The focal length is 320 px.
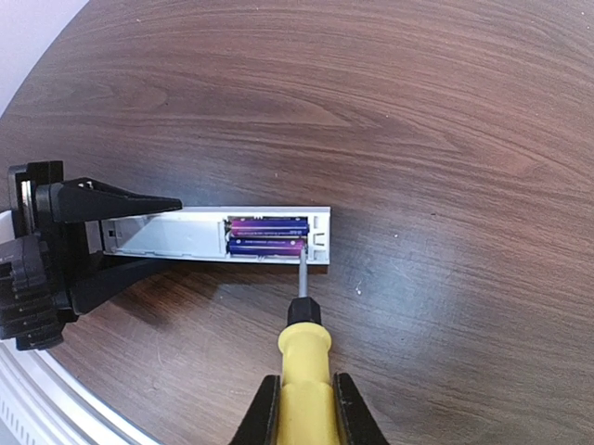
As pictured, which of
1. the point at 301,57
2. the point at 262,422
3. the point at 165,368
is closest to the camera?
the point at 262,422

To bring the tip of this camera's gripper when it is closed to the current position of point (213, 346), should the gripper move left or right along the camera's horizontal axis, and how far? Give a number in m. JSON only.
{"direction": "left", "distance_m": 0.059}

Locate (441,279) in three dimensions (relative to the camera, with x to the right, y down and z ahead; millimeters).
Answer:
(86, 37, 180)

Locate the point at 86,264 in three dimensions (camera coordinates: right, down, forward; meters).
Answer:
(-0.139, 0.029, 0.170)

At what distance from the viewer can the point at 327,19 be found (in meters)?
0.28

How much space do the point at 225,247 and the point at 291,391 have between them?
0.359ft

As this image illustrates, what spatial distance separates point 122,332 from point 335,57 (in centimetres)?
28.8

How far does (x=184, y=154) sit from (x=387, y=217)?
0.17 metres

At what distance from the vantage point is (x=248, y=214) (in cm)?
17.1

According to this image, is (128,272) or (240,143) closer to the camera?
(128,272)

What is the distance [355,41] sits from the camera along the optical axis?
0.26 m

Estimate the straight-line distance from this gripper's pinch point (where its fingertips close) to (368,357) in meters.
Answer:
0.09

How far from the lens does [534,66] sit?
221 millimetres

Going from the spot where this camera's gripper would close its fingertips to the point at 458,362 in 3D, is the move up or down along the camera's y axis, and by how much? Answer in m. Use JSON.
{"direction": "down", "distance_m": 0.032}

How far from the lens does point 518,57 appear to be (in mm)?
227

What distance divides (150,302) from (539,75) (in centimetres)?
38.8

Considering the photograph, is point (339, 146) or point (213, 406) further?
point (339, 146)

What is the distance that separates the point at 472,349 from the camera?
6.38 inches

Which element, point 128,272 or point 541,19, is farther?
point 541,19

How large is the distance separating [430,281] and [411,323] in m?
0.03

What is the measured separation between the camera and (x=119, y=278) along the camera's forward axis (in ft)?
0.52

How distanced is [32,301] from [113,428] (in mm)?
177

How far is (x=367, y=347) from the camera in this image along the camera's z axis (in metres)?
0.17

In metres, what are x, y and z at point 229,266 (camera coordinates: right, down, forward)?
(-0.048, 0.031, 0.206)

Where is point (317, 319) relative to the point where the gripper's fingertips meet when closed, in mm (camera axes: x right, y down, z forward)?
(4, -18, 20)

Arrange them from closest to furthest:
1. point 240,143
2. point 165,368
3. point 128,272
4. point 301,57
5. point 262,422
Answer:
1. point 262,422
2. point 128,272
3. point 165,368
4. point 240,143
5. point 301,57

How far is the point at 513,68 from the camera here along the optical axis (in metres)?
0.22
